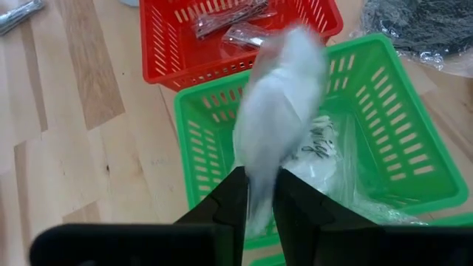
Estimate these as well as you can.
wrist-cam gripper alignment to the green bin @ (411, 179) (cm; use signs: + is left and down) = (-10.3, 2.7)
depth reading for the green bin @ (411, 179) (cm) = 15.5
